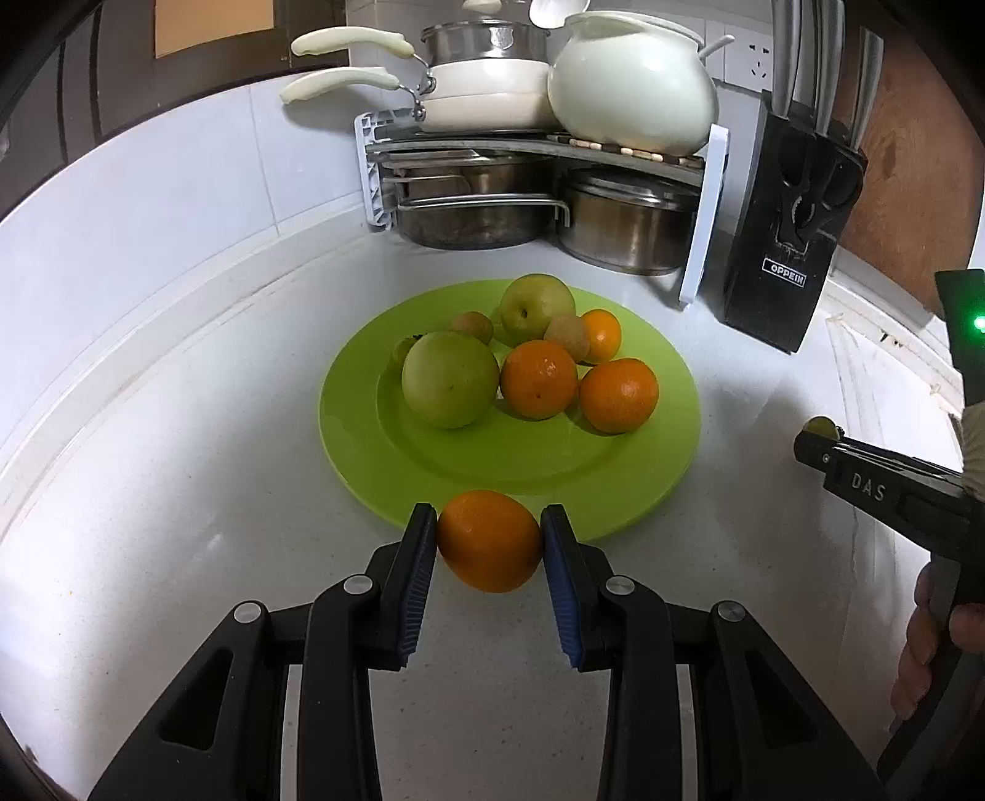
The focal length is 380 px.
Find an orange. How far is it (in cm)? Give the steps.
Position in the image: (490, 546)
Endpoints: (442, 511), (535, 569)
Apparent span = √((535 - 442)² + (569 - 511)²) = 110 px
True span ≈ 3.4 cm
Distance = focal length · true span / apparent span = 380 · 3.4 / 110 = 11.7 cm
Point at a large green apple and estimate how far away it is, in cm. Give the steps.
Position in the image: (449, 379)
Endpoints: (441, 428), (458, 332)
Apparent span = √((458 - 441)² + (428 - 332)²) = 97 px
True span ≈ 4.7 cm
Distance = focal length · true span / apparent span = 380 · 4.7 / 97 = 18.4 cm
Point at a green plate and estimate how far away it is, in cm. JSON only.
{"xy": [394, 463], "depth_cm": 17.8}
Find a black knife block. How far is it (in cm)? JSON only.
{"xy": [774, 284], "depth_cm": 23.6}
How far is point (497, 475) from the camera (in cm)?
18.1
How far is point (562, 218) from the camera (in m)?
0.35
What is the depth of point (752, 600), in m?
0.13
